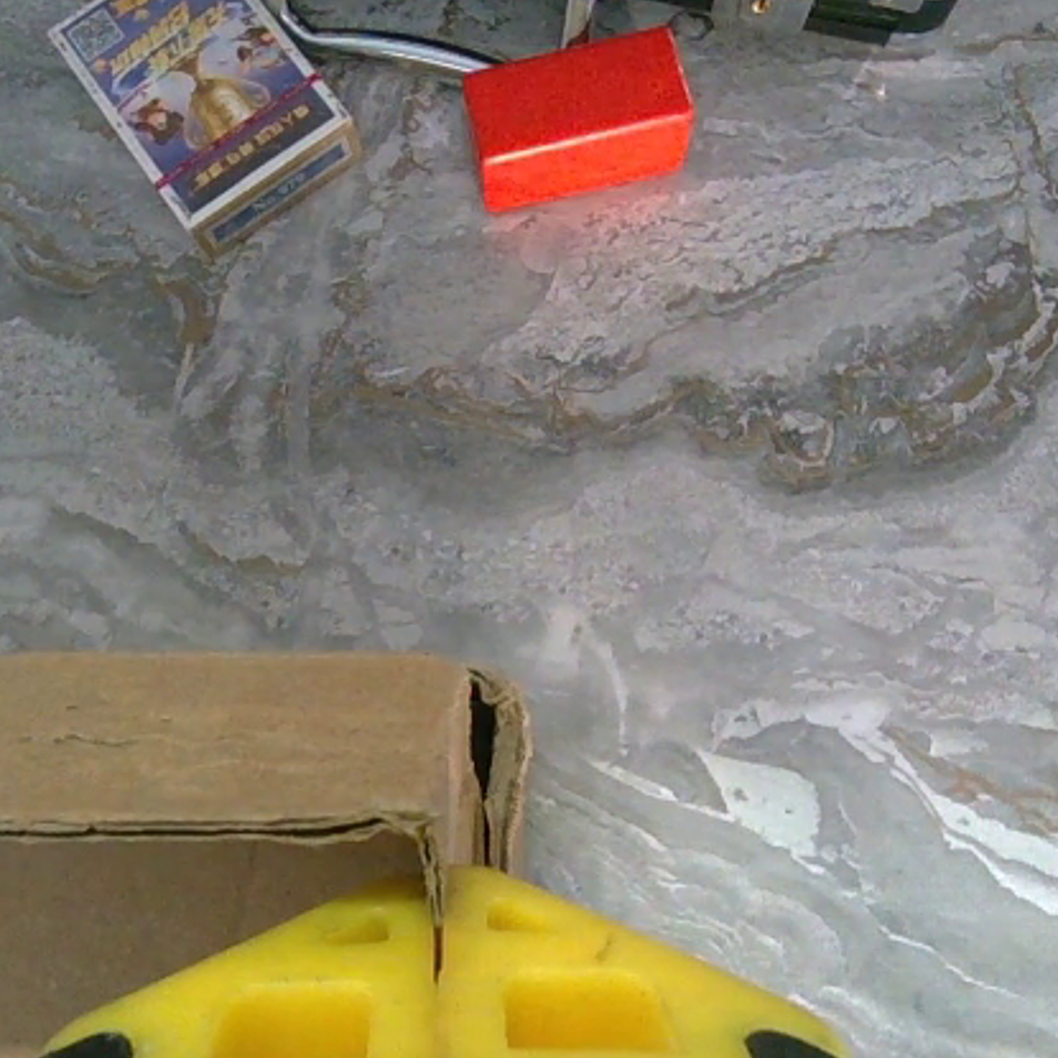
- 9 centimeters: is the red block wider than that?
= No.
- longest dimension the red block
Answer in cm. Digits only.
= 6.1
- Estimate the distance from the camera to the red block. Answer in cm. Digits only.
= 27.5
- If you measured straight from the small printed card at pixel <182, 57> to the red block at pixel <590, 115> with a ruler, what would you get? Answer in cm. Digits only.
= 12.8
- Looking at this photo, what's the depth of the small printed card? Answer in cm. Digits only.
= 30.5
